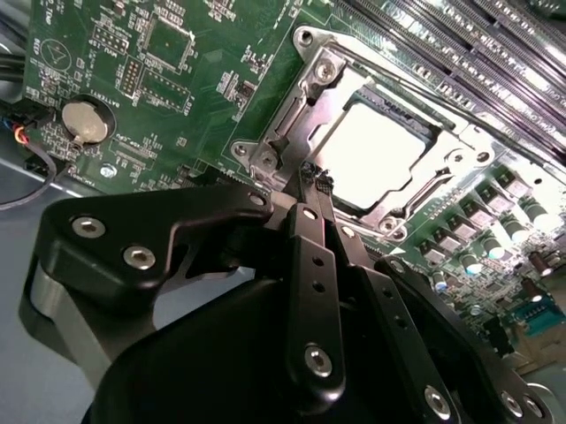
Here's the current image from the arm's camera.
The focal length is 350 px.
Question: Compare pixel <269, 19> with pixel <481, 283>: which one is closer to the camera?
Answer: pixel <269, 19>

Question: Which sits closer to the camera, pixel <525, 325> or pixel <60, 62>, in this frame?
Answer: pixel <60, 62>

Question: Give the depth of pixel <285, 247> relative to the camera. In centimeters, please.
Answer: 10.0

